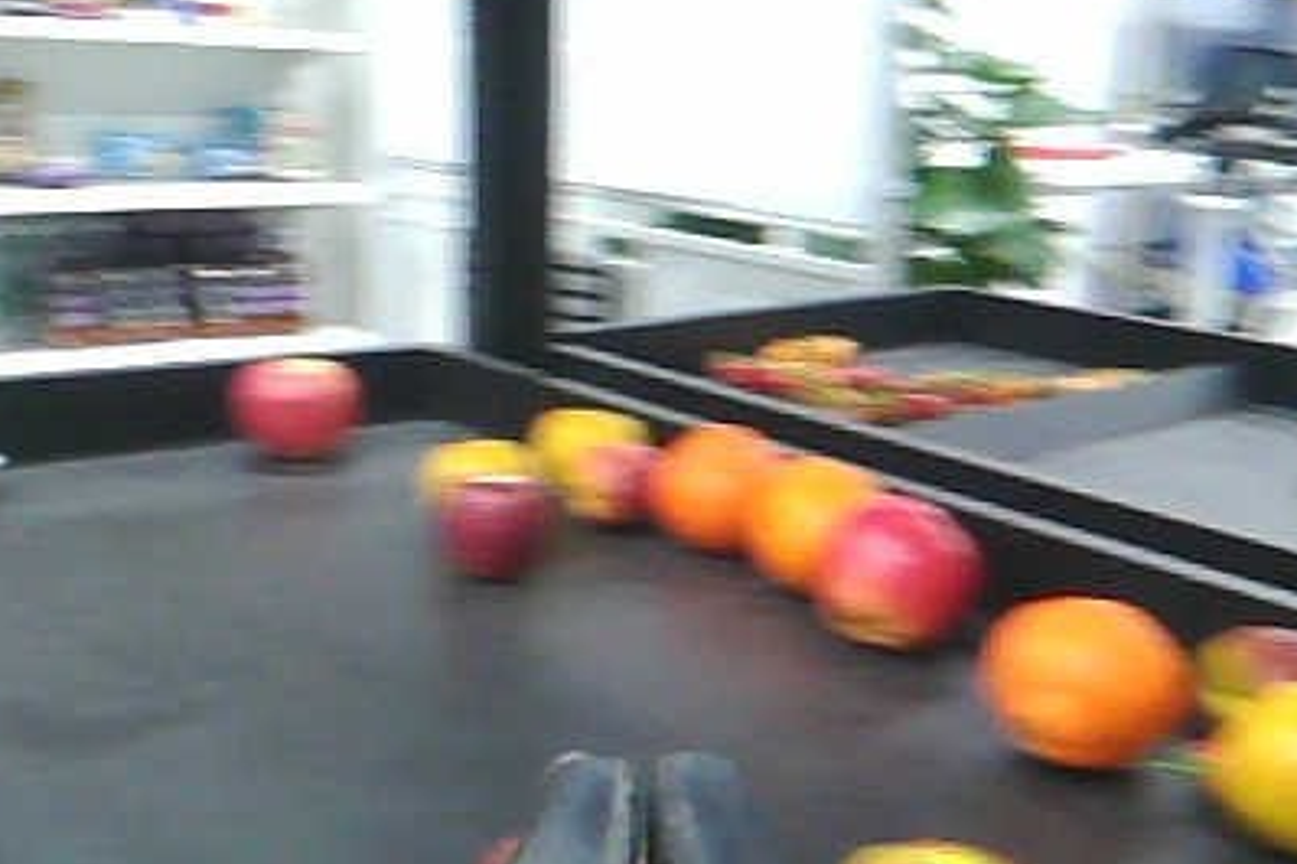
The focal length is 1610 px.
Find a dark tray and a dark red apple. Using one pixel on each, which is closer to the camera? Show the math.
Dark tray: at (161, 728), depth ~ 83.9 cm
Dark red apple: at (897, 581), depth ~ 96.8 cm
Compare the depths: 83.9 < 96.8
Answer: dark tray
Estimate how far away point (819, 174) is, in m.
2.106
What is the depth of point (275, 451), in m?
1.360
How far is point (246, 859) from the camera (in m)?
0.711
